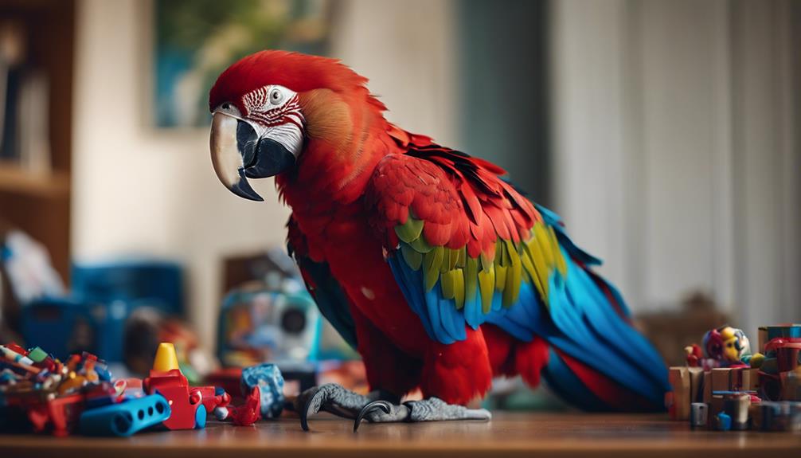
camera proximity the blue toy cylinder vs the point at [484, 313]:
The blue toy cylinder.
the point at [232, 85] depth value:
109.0 centimetres.
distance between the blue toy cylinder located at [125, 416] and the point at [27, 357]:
11.4 centimetres.
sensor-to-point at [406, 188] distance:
107.2 centimetres.
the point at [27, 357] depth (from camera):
97.5 centimetres.
